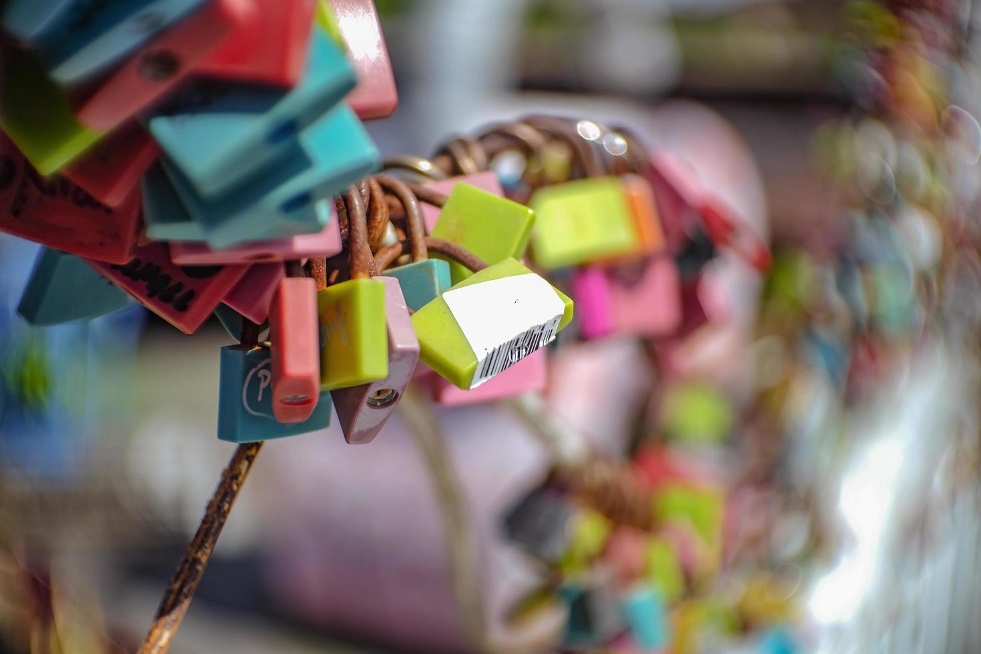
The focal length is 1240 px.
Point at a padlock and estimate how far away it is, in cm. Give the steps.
Location: (285, 185)
Endpoints: (204, 227), (371, 140)
Span in the image = √((371 - 204)² + (227 - 140)²) = 188 px
True span ≈ 3.9 cm
Distance = focal length × true span / span in the image = 1240 × 3.9 / 188 = 25.7 cm
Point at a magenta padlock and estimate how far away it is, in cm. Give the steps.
Location: (386, 390)
Endpoints: (354, 443), (398, 280)
Span in the image = √((398 - 354)² + (443 - 280)²) = 169 px
True span ≈ 4.0 cm
Distance = focal length × true span / span in the image = 1240 × 4.0 / 169 = 29.3 cm
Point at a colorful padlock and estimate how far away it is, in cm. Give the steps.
Location: (247, 121)
Endpoints: (171, 159), (351, 71)
Span in the image = √((351 - 171)² + (159 - 71)²) = 200 px
True span ≈ 4.1 cm
Distance = focal length × true span / span in the image = 1240 × 4.1 / 200 = 25.4 cm
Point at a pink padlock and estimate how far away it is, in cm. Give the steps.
Location: (263, 248)
Endpoints: (173, 256), (340, 240)
Span in the image = √((340 - 173)² + (256 - 240)²) = 168 px
True span ≈ 3.7 cm
Distance = focal length × true span / span in the image = 1240 × 3.7 / 168 = 27.3 cm
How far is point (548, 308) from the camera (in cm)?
30.2
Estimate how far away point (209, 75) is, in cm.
25.1
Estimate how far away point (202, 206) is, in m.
0.26
